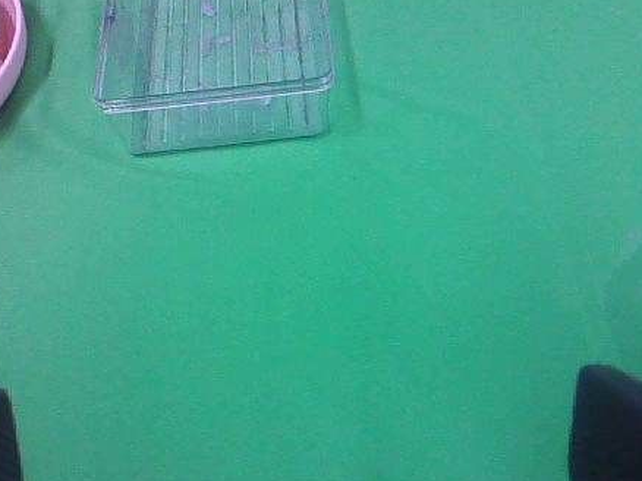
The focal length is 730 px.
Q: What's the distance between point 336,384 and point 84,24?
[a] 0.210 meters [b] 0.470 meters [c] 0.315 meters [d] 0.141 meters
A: [c]
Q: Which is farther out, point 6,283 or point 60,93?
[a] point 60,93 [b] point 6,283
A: [a]
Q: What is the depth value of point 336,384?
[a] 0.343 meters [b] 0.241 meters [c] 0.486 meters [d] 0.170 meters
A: [a]
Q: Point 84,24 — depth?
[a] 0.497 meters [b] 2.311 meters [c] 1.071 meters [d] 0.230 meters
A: [a]
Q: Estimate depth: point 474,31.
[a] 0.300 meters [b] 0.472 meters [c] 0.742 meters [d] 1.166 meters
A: [b]
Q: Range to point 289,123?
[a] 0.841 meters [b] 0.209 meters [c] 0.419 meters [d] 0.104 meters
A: [c]
